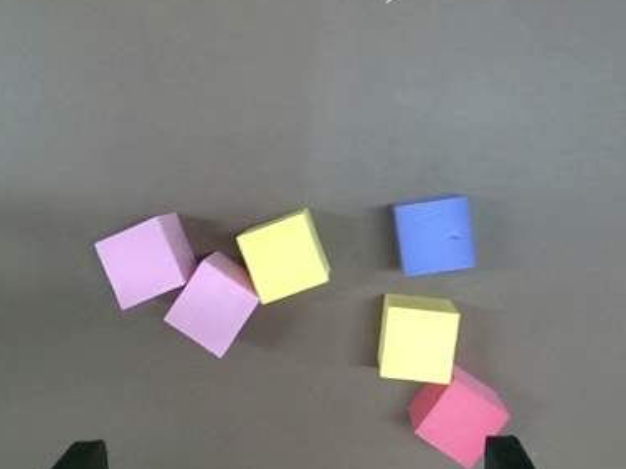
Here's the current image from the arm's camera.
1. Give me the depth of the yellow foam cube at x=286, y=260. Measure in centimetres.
~54.1 cm
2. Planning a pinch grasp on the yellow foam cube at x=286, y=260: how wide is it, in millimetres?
~66 mm
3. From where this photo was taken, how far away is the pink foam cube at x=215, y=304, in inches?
~21.5 in
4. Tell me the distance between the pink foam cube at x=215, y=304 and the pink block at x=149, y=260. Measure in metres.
~0.067 m
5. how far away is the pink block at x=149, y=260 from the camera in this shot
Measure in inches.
~21.3 in
